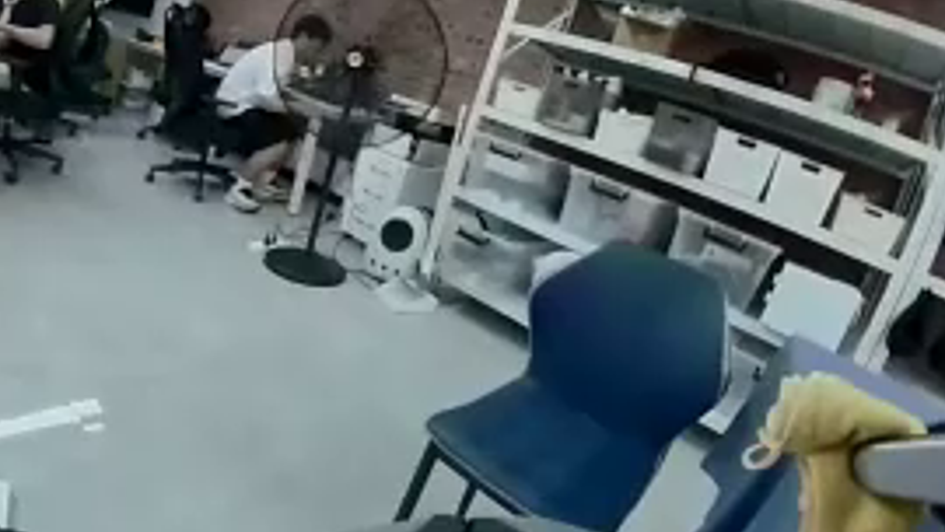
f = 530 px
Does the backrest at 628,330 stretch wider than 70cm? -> No
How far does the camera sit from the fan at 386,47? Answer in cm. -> I'd estimate 233.8cm.
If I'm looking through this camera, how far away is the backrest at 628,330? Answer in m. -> It's roughly 1.137m from the lens.
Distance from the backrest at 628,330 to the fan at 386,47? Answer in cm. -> About 180.8cm, straight-line.
